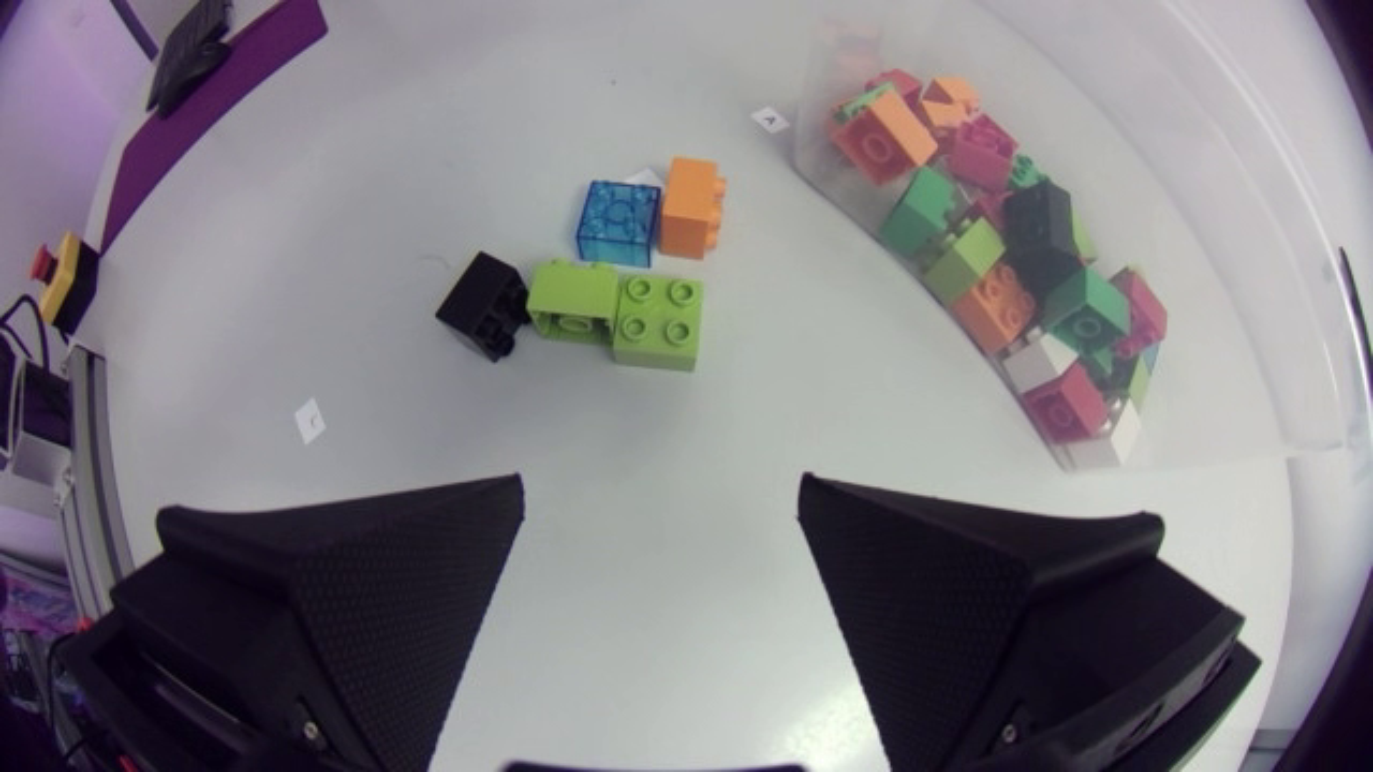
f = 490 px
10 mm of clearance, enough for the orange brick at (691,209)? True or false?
false

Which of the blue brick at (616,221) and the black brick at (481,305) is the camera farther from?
blue brick

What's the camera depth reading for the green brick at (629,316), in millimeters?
181

